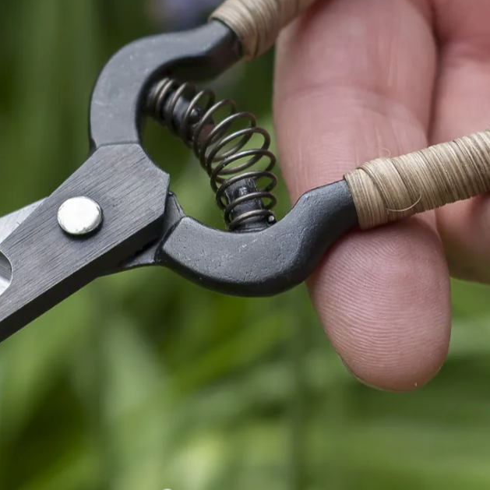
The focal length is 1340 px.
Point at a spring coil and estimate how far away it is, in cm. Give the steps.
Pixel: (220, 149)
Edges: (167, 78), (274, 219)
Size in pixels = sqrt((274 - 167)^2 + (219 - 78)^2) = 177 px
Physical size: about 2.7 cm
Depth = focal length * physical size / size in pixels = 1340 * 2.7 / 177 = 20.4 cm
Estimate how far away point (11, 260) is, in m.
0.19
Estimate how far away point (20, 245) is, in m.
0.20
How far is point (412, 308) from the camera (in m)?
0.19
